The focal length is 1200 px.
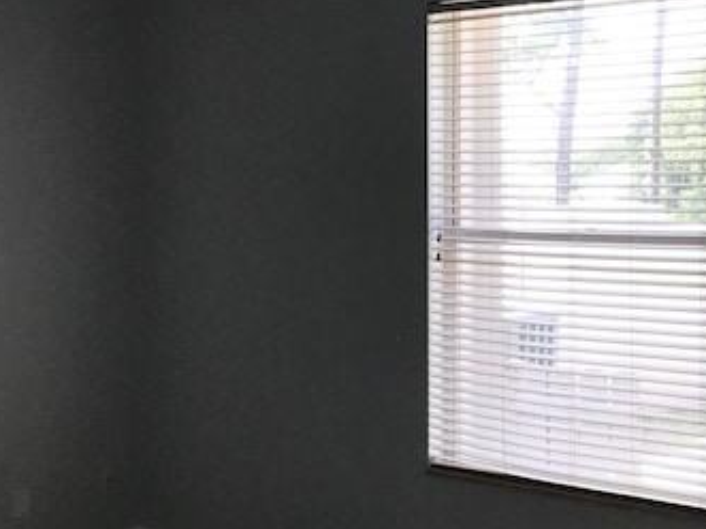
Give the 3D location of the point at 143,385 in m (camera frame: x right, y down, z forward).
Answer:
(-0.90, 0.52, 5.31)

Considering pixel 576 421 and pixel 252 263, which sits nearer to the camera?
pixel 576 421

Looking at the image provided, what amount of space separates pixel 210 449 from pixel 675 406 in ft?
7.08

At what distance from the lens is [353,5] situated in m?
4.47

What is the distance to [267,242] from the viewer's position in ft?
15.8

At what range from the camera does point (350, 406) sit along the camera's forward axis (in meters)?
4.57

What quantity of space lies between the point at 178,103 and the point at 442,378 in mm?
1721

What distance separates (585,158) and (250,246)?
5.18 feet

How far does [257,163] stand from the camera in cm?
484

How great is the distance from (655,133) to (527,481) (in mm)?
1256

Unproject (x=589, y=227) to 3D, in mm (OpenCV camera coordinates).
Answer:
(772, -122, 3856)

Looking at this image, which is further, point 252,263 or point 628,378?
point 252,263

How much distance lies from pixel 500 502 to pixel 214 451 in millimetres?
1438

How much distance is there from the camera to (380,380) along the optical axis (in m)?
4.47

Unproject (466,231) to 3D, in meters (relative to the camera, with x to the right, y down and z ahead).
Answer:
(0.40, -0.12, 4.21)

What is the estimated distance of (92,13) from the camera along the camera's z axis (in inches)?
200

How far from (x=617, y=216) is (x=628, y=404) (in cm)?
60

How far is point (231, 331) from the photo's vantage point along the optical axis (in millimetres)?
4972

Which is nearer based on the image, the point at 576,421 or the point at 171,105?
the point at 576,421

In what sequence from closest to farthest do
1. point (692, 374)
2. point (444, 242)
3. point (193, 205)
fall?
point (692, 374) < point (444, 242) < point (193, 205)

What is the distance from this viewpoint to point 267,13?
477 cm

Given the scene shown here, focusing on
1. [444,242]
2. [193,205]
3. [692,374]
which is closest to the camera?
[692,374]

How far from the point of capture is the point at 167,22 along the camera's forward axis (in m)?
5.13
